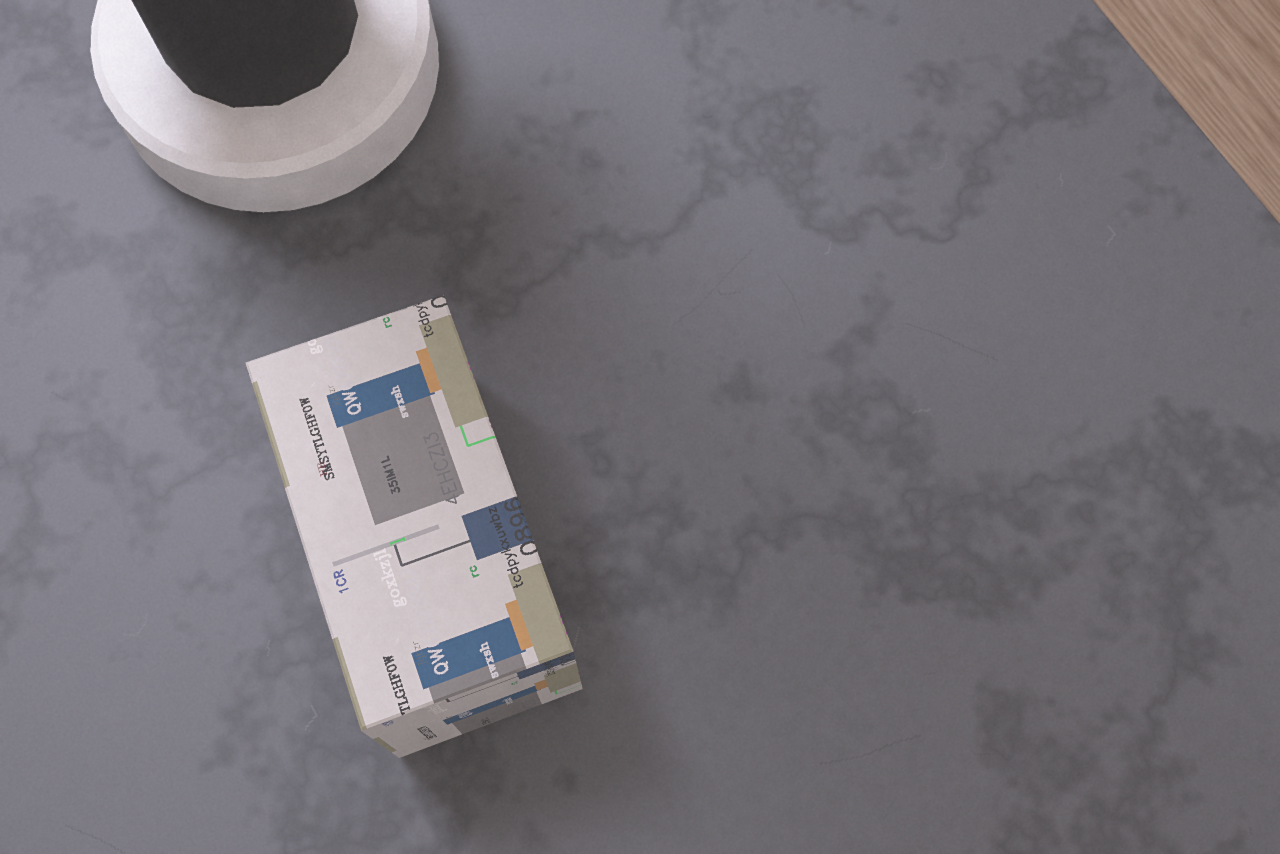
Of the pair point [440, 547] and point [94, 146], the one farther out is point [94, 146].
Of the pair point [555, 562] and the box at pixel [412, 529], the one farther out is point [555, 562].
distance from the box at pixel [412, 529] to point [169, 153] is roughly 0.186 m
